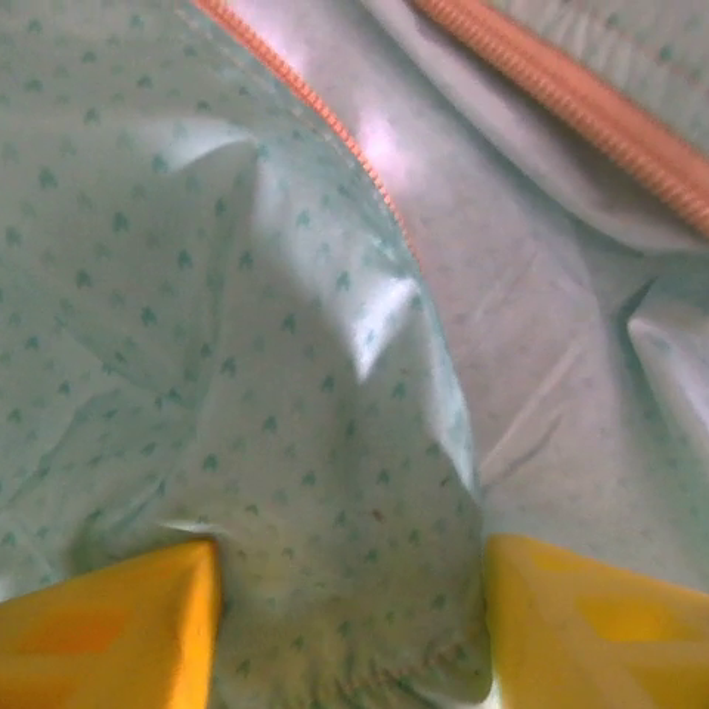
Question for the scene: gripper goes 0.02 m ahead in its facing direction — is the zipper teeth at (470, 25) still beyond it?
Yes
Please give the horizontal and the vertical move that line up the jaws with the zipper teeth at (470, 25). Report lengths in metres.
right 0.020, then up 0.080
